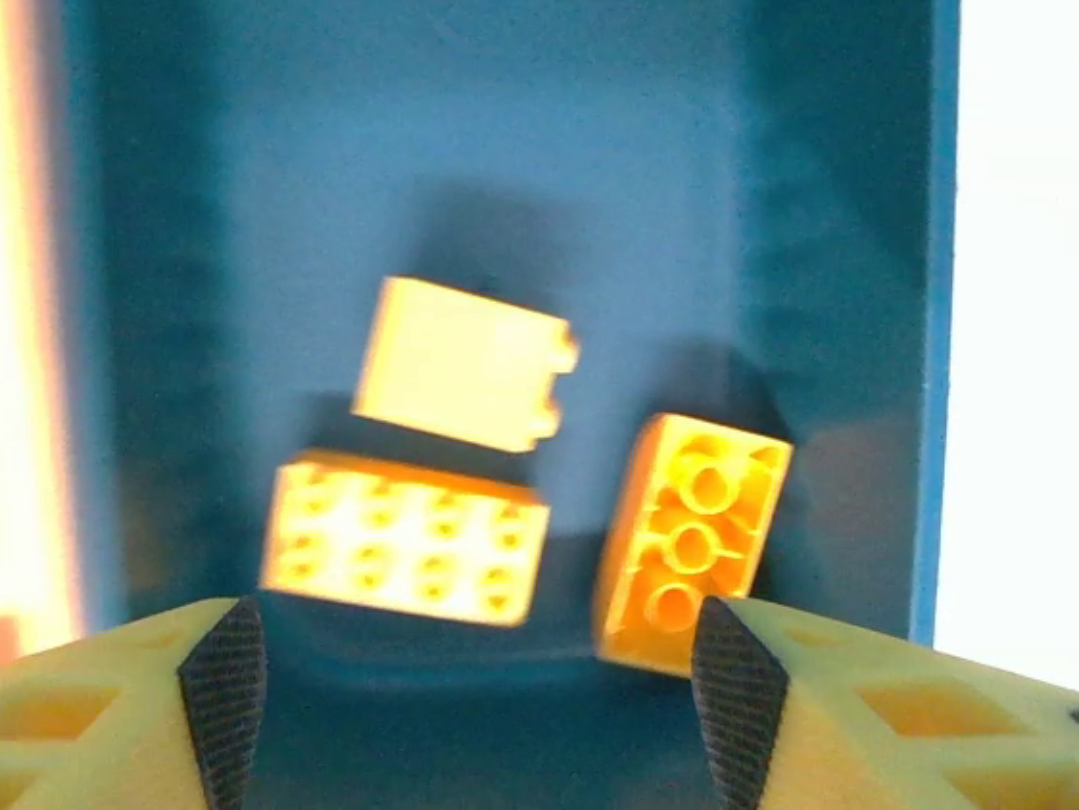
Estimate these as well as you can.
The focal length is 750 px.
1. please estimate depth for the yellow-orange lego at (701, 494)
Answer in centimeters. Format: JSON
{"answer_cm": 18.8}
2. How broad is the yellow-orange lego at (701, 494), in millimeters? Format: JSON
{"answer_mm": 36}
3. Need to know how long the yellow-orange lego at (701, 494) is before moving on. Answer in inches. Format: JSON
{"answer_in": 2.5}
